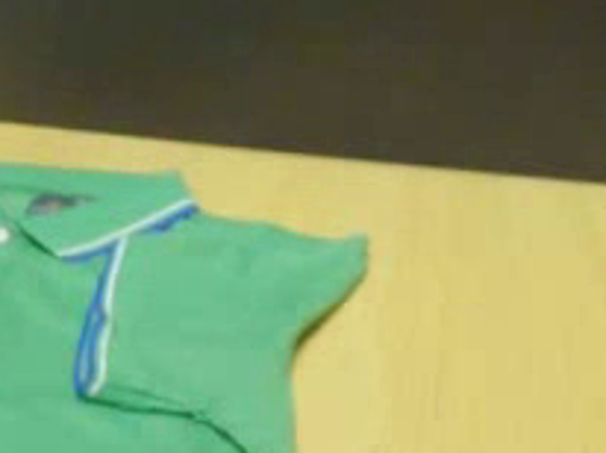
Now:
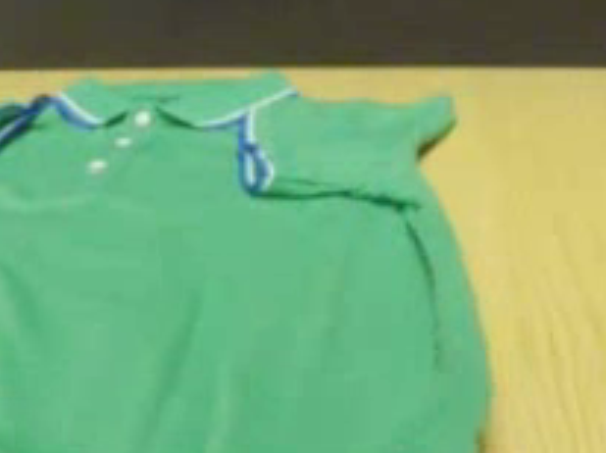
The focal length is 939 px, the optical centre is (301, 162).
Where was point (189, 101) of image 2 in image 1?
[67, 208]
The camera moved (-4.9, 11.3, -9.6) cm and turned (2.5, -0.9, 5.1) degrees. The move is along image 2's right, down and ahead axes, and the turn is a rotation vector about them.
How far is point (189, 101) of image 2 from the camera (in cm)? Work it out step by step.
In image 1: (67, 208)
Lens distortion: too large to triangulate
Depth ≈ 61.9 cm
